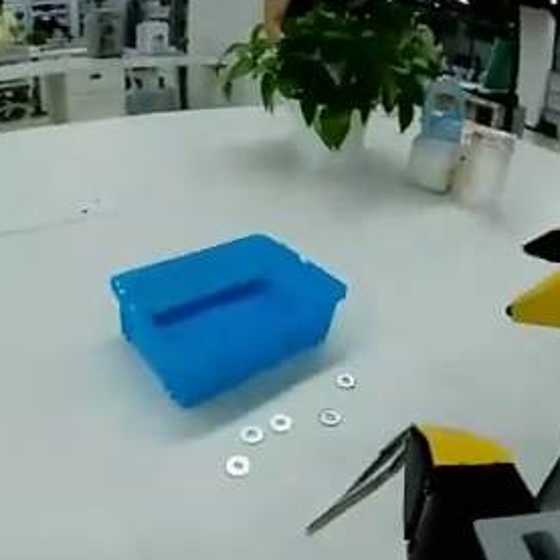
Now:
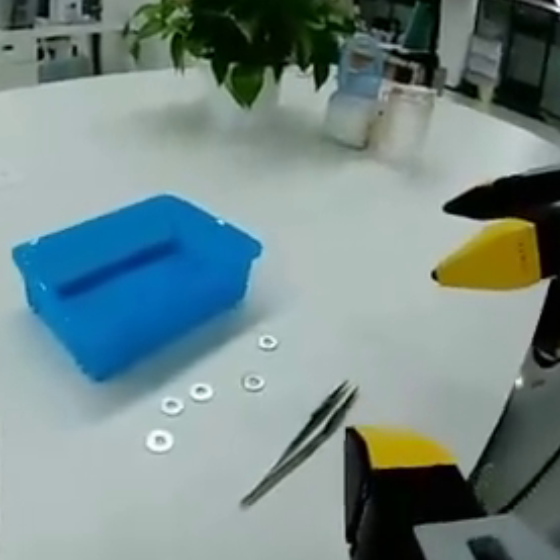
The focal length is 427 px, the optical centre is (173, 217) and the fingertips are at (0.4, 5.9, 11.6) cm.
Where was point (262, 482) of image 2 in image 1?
[329, 510]
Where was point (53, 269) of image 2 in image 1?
[149, 300]
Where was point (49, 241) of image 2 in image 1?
[146, 272]
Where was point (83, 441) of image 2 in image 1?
[167, 463]
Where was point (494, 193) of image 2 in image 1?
out of view
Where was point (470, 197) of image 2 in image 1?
[546, 239]
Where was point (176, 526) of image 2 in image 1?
[246, 546]
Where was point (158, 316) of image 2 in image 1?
[247, 350]
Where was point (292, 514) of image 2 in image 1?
[355, 542]
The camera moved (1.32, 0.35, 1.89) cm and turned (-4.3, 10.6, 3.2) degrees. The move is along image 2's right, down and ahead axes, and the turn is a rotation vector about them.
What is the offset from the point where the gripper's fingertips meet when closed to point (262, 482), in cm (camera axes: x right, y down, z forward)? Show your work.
Same point in image 1: (329, 510)
Lens distortion: too large to triangulate
Estimated depth ≈ 21.5 cm
Right of the camera ≈ 5.3 cm
Down from the camera ≈ 15.8 cm
Offset = (right, down, depth) - fingertips = (5.3, 15.8, 21.5) - (0.4, 5.9, 11.6) = (4.9, 9.9, 9.9) cm
Between the fingers? no
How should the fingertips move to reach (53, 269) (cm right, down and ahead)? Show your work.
Same point in image 1: (149, 300)
Lens distortion: too large to triangulate
Estimated depth ≈ 34.7 cm
Right of the camera ≈ -10.1 cm
Down from the camera ≈ 4.4 cm
Offset = (right, down, depth) - fingertips = (-10.1, 4.4, 34.7) - (0.4, 5.9, 11.6) = (-10.5, -1.5, 23.1) cm
Between the fingers? no
